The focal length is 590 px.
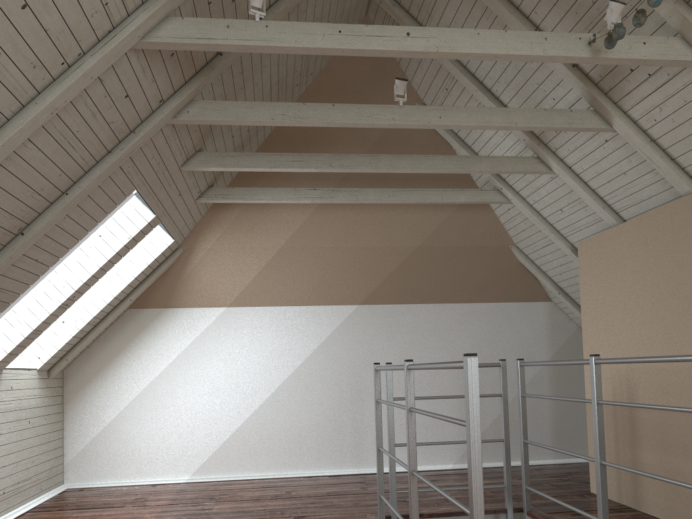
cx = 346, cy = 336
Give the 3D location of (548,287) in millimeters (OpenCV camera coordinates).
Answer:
(1556, -378, 4568)

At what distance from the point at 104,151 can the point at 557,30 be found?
200 cm

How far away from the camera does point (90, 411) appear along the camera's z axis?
14.3 feet

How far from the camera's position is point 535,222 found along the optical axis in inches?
155

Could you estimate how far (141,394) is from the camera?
440cm

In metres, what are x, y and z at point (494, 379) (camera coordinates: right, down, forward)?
(1.18, 0.34, 4.72)

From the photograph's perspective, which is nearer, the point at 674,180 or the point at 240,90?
the point at 674,180

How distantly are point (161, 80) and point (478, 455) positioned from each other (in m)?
1.83

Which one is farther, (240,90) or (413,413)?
(240,90)

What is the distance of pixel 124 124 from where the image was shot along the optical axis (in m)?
2.34

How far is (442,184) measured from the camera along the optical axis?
4.16 m

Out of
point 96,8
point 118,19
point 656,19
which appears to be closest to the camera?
point 96,8

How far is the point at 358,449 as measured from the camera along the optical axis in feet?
15.0

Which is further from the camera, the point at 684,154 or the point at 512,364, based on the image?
the point at 512,364

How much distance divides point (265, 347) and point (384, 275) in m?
1.06

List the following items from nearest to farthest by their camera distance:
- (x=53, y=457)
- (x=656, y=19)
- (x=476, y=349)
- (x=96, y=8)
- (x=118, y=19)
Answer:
1. (x=96, y=8)
2. (x=118, y=19)
3. (x=656, y=19)
4. (x=53, y=457)
5. (x=476, y=349)

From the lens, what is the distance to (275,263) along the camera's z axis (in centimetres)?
435

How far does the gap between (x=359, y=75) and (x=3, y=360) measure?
2.68 m

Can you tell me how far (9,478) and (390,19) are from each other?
343 cm

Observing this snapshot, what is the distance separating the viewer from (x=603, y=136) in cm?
291

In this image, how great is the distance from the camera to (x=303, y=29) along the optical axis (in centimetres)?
199

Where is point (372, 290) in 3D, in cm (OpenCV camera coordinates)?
(20, -35, 457)

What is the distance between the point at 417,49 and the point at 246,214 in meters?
2.29
